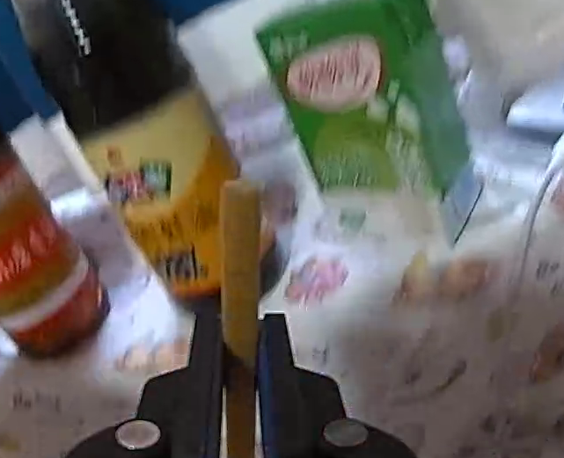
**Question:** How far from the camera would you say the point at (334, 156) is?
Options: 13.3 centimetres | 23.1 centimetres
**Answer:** 23.1 centimetres

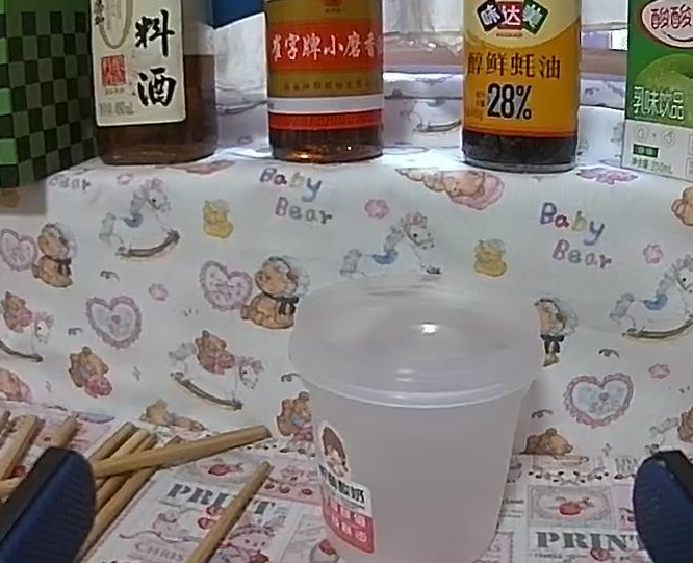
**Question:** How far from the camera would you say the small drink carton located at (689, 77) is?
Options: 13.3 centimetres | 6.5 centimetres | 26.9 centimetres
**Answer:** 26.9 centimetres

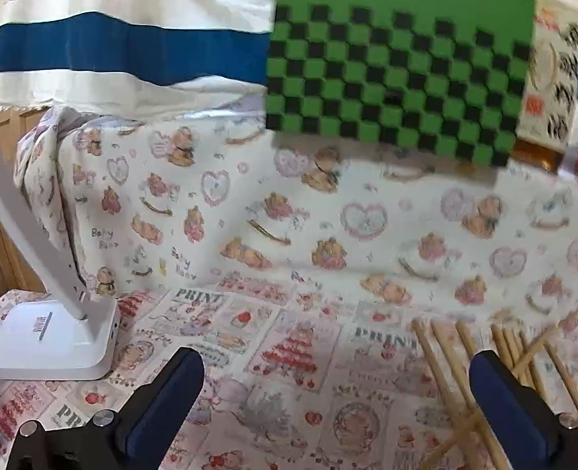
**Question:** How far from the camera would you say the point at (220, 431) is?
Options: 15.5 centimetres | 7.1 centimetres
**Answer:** 15.5 centimetres

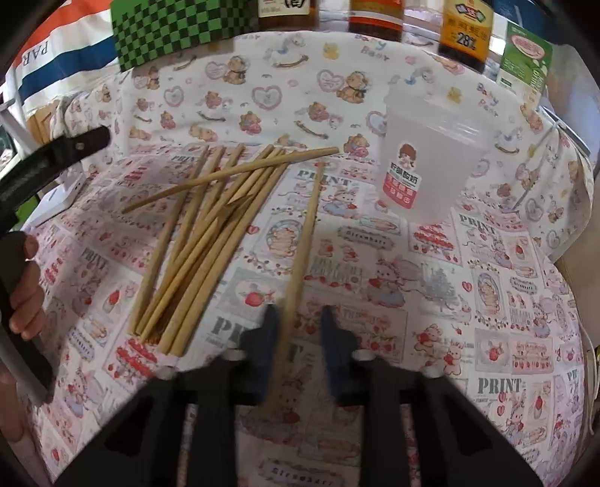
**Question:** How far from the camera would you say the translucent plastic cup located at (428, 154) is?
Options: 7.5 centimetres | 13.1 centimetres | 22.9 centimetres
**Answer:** 13.1 centimetres

